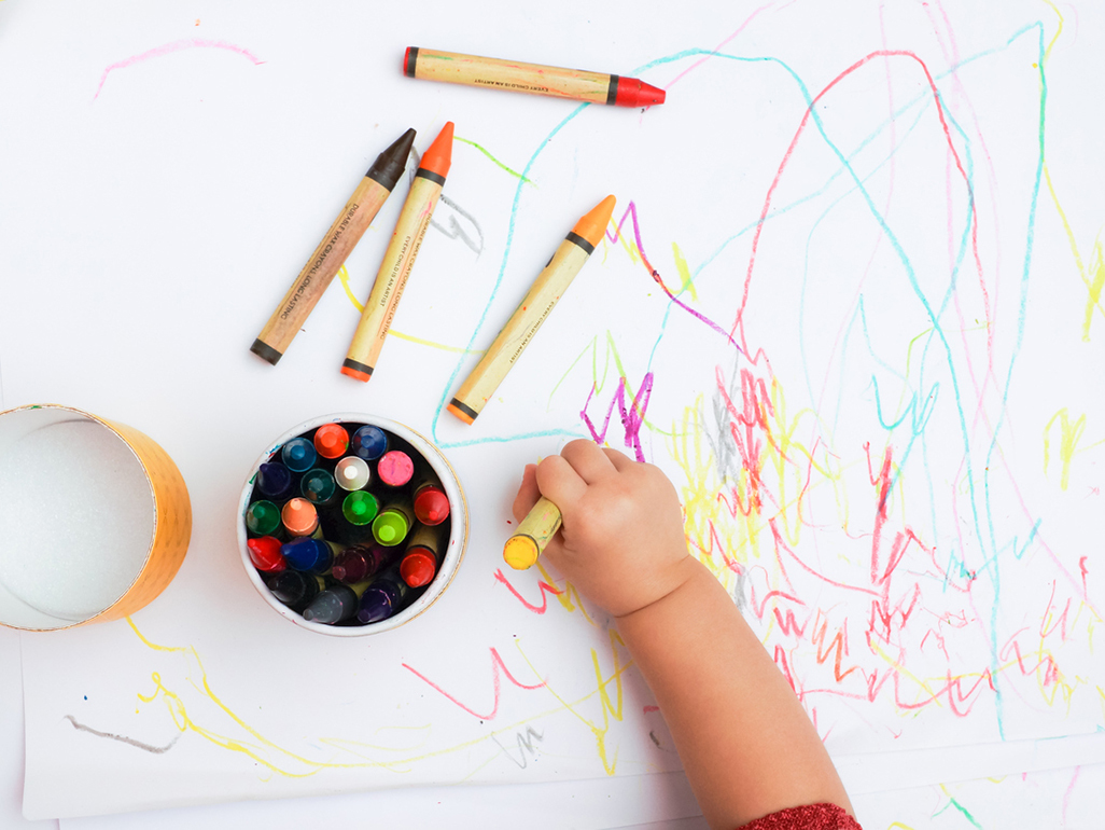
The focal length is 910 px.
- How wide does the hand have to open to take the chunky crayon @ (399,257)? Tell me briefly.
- Maybe 10 mm.
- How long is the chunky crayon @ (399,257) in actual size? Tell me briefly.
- Probably 95 mm.
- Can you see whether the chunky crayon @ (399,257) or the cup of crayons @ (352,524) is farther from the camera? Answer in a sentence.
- The chunky crayon is the farther one.
